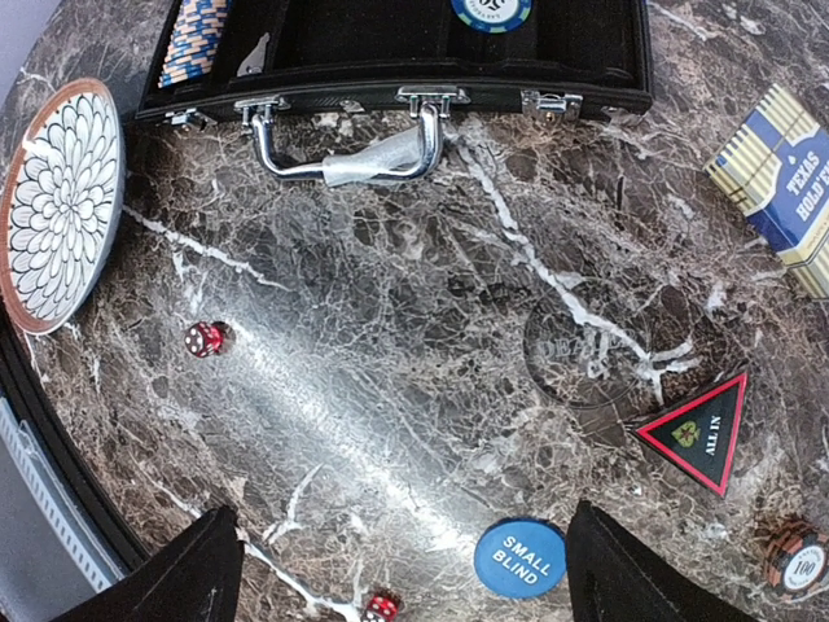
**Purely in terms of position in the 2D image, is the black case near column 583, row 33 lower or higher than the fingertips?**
higher

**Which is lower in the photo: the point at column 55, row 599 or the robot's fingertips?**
the point at column 55, row 599

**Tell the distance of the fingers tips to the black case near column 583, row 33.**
roughly 23.0 centimetres

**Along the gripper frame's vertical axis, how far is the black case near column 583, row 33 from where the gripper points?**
13.6 centimetres up

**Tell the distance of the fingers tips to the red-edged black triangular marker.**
roughly 15.3 centimetres

